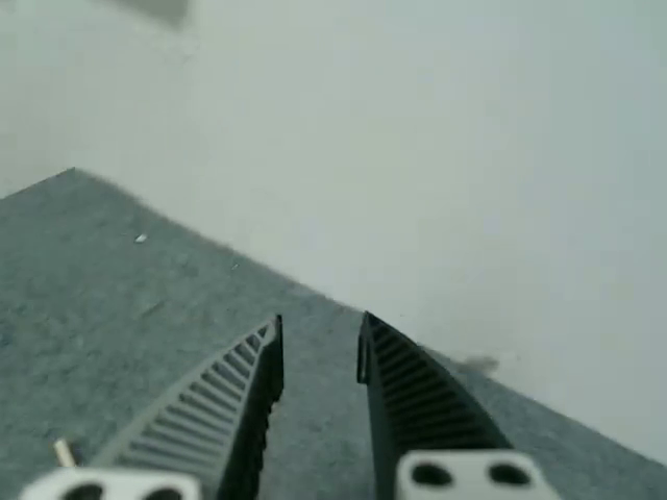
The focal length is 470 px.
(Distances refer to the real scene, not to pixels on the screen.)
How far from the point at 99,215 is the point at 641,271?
0.497m

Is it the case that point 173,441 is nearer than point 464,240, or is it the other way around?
point 173,441

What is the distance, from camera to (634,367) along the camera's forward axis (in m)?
0.424

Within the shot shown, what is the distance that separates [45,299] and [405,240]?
12.32 inches

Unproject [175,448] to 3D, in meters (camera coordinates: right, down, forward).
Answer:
(-0.026, 0.033, 0.079)

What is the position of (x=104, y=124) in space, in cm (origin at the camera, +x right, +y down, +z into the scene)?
(-23.7, -13.2, 49.5)

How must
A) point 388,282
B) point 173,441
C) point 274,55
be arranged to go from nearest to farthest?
1. point 173,441
2. point 274,55
3. point 388,282

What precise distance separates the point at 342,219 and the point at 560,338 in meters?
0.229

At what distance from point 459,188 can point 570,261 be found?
11.1 centimetres

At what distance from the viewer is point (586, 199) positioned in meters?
0.364

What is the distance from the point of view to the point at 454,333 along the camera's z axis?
0.475m

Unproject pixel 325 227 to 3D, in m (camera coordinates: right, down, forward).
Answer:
(-0.005, -0.023, 0.463)

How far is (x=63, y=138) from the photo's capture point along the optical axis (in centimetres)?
52.5

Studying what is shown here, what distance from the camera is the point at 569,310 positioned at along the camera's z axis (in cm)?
41.8

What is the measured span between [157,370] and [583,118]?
0.366 meters

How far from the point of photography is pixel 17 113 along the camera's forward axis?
20.88 inches

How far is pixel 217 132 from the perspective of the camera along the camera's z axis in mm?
452

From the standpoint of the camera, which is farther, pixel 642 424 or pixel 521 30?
pixel 642 424

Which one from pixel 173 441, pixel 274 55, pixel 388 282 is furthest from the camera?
pixel 388 282

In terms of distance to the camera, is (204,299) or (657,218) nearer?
(657,218)

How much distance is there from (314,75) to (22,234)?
30.3 centimetres

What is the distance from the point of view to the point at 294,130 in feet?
1.381

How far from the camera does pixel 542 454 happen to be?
398mm
